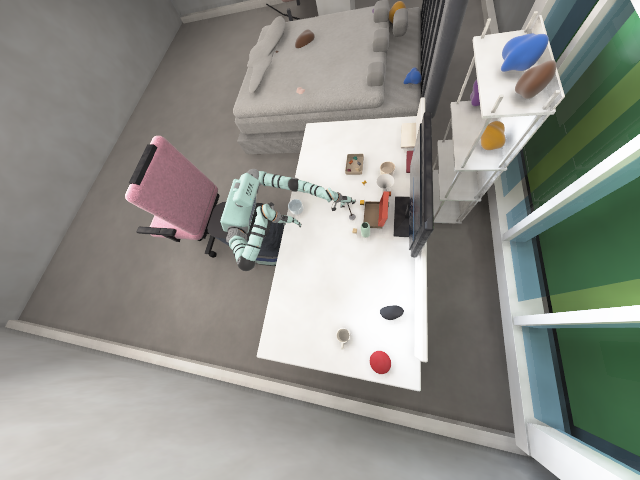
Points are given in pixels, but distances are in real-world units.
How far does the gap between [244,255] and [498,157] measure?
63.46 inches

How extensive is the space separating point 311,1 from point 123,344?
5785mm

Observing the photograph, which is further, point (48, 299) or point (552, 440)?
point (48, 299)

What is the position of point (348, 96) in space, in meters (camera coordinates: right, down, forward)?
(0.268, -1.349, 2.156)

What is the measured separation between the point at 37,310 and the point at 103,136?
256.8cm

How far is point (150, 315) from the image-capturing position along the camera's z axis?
2.437m

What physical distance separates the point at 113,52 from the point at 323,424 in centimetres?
566.5

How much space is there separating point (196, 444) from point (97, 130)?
14.791 ft

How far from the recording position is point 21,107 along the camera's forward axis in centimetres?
272.6

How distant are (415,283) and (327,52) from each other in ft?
8.461

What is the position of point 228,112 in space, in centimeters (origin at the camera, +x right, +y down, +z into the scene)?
(-134.8, -187.9, 338.0)

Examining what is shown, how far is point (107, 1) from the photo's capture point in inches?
137.04

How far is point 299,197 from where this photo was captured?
168.1 cm

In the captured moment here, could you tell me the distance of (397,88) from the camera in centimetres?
219.5

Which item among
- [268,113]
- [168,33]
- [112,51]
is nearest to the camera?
[268,113]

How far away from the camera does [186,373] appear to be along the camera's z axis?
203.6 centimetres

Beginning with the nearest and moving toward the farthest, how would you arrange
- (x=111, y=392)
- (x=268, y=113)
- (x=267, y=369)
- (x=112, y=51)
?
(x=111, y=392), (x=267, y=369), (x=268, y=113), (x=112, y=51)

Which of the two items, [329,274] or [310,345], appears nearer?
[310,345]

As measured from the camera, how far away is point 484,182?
5.348ft

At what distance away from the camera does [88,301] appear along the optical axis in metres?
2.677

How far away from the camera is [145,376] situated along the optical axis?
1.804 meters

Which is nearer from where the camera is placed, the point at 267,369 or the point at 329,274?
the point at 329,274

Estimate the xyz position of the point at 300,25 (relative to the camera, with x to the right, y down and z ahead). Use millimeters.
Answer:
(-233, -2567, 2745)
